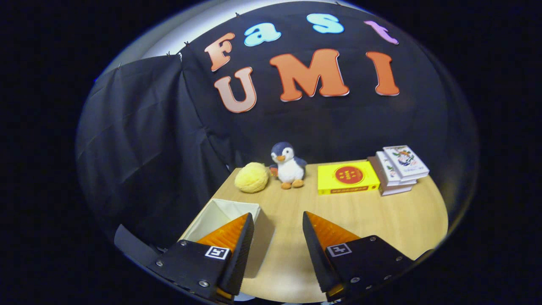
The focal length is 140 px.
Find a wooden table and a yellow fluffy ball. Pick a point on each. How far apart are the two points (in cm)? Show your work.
Wooden table: at (381, 216), depth: about 31.5 cm
Yellow fluffy ball: at (251, 177), depth: about 58.6 cm
Gap in the image plane: about 46.5 cm
Depth gap = 58.6 - 31.5 = 27.1 cm
Distance = sqrt(gap in the image plane^2 + depth gap^2) = sqrt(46.5^2 + 27.1^2) = 53.8 cm
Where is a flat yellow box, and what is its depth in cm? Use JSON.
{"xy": [347, 177], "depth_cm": 49.7}
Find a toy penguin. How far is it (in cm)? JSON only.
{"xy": [289, 166], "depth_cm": 57.7}
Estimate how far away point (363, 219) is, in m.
0.339
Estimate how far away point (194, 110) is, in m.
0.899
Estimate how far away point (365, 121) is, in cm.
56.5
